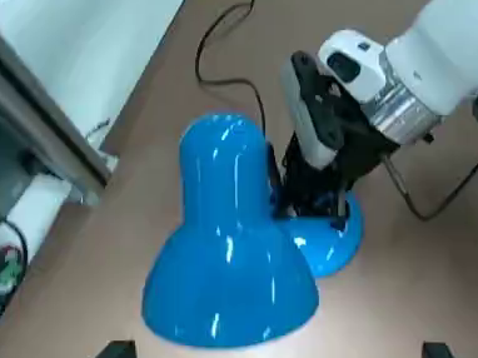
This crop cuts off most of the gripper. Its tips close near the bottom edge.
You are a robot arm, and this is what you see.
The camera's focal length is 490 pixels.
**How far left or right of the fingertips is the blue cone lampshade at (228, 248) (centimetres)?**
4.1 cm left

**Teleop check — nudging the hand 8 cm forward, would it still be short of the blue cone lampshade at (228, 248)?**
yes

